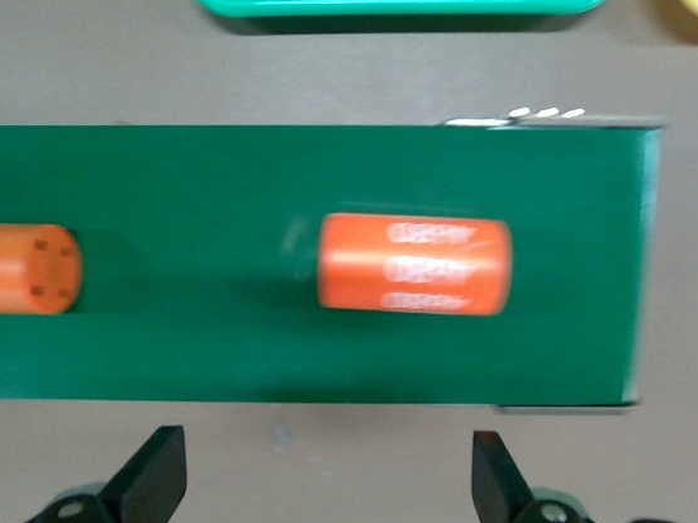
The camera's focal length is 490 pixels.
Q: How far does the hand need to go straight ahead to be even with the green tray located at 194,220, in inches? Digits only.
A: 4.0
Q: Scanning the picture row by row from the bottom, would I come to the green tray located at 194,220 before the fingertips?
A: no
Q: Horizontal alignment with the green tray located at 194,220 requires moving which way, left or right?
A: left
